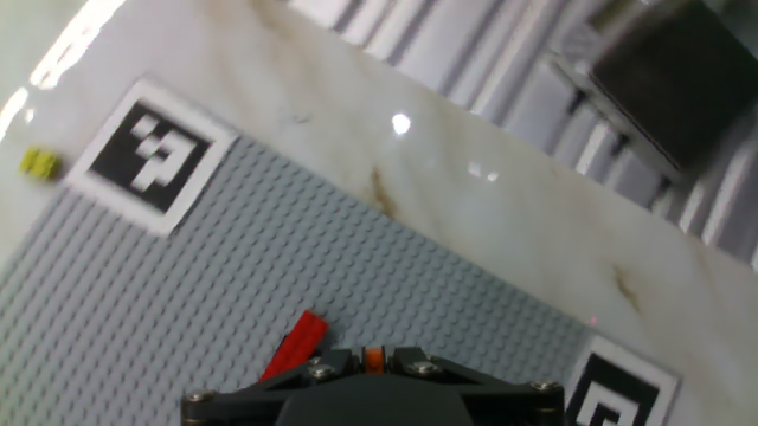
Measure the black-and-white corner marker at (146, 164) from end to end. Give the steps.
Real size: about 7.6 cm
Edge pixels: (115, 212), (187, 102)
Size in the image = sqrt((187 - 115)^2 + (212 - 102)^2) = 131 px
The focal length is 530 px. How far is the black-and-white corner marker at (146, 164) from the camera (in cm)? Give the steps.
Distance from the camera = focal length * real size / size in the image = 530 * 7.6 / 131 = 30.7 cm
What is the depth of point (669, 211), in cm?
35.8
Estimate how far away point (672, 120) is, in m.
0.356
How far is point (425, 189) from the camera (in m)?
0.333
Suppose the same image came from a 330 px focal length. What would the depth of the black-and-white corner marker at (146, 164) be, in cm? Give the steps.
Distance from the camera = focal length * real size / size in the image = 330 * 7.6 / 131 = 19.1 cm
